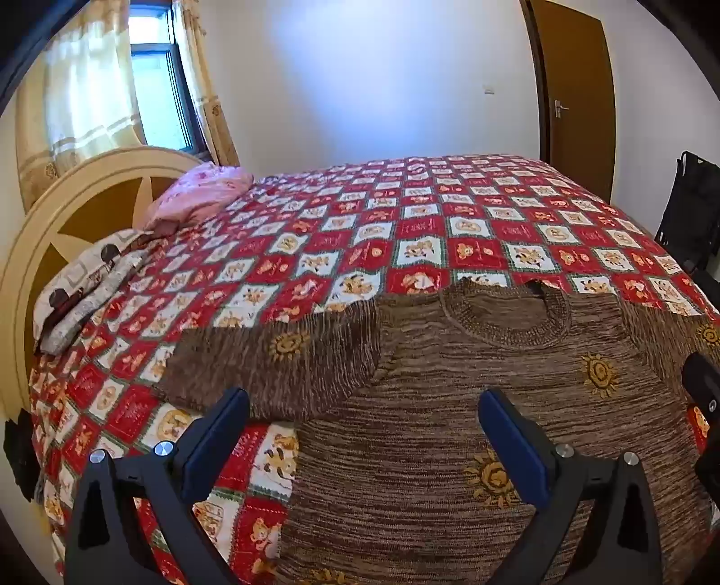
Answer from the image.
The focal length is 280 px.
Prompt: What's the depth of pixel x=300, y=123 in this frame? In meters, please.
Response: 1.588 meters.

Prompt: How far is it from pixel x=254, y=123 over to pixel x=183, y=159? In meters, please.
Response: 0.685 meters.

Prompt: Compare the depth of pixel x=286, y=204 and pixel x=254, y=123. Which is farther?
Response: Pixel x=254, y=123.

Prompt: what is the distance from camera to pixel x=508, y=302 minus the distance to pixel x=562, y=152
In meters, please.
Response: -1.156 meters.

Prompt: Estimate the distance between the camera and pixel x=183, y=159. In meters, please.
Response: 1.124 meters.

